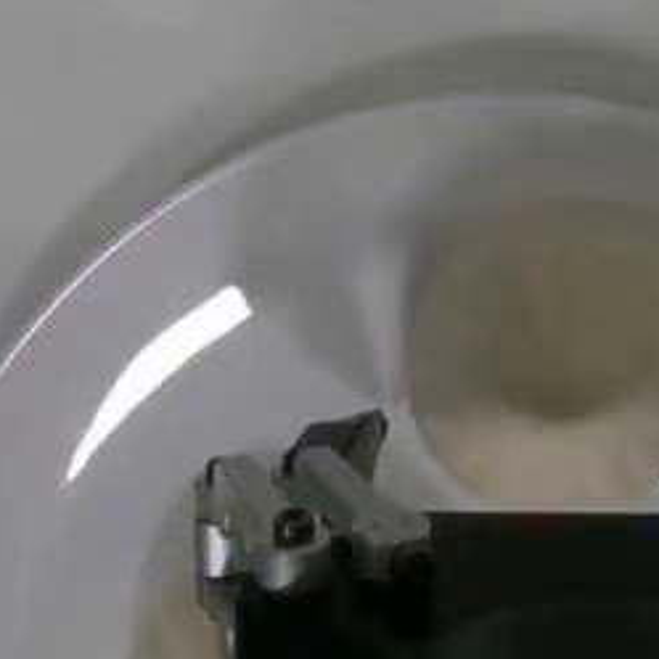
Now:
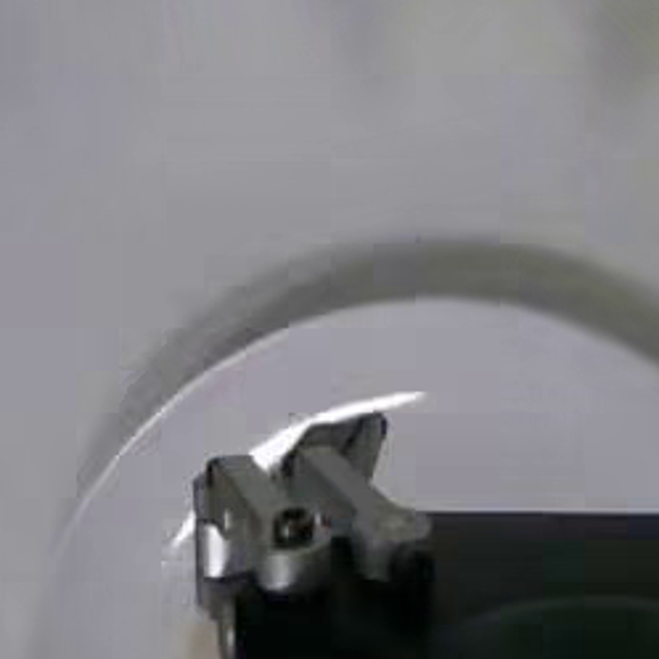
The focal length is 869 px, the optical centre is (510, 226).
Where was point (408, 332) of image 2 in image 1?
[388, 168]
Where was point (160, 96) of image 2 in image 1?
out of view
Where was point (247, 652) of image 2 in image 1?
on the gripper
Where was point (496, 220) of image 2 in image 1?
[493, 7]
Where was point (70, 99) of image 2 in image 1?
out of view
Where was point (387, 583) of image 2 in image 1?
on the gripper
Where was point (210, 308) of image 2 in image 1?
[101, 191]
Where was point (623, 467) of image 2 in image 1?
out of view
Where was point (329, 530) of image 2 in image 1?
on the gripper
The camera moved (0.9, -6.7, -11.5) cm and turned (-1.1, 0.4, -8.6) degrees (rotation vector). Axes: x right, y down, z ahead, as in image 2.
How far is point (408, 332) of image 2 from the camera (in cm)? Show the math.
Same point in image 1: (388, 168)
Lens distortion: small
Corrected for the turn = (388, 168) rotated by (1.1, -0.4, 8.6) degrees = (393, 133)
Parallax in y = 133 - 332 = -199 px
Pixels from centre = 133 - 226 = -93 px
Depth = (focal length * move down - pixels from centre * move ahead) / parallax = (869 * (-6.7) - (-93) * (-11.5)) / (-199) = (-5822.3 - 1069.5) / (-199) = -6891.8 / (-199) = 34.6 cm
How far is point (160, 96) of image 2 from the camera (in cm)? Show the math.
Same point in image 1: out of view, so can't triangulate
Estimated depth ≈ 36.2 cm
